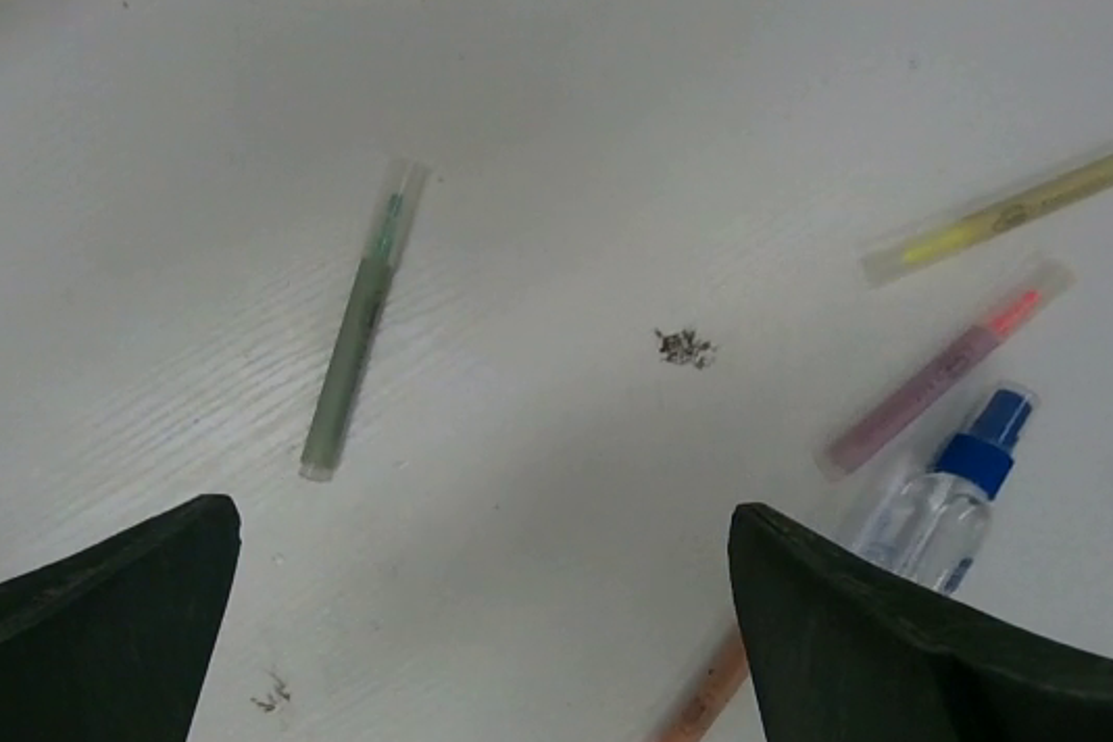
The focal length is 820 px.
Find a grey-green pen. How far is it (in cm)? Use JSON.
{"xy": [388, 234], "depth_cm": 29.3}
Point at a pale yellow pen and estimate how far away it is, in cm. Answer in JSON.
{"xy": [1107, 171], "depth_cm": 30.8}
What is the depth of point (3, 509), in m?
0.287
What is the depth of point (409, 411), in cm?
29.6
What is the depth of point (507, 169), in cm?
29.6
